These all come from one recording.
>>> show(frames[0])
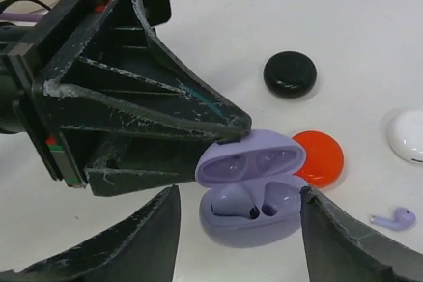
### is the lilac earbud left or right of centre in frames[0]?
right

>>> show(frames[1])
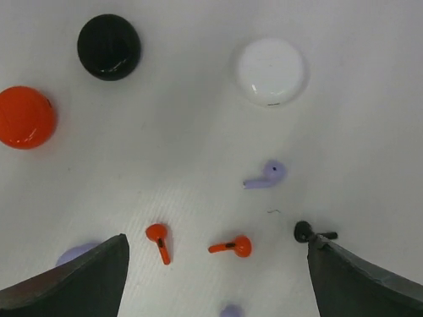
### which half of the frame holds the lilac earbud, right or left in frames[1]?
right

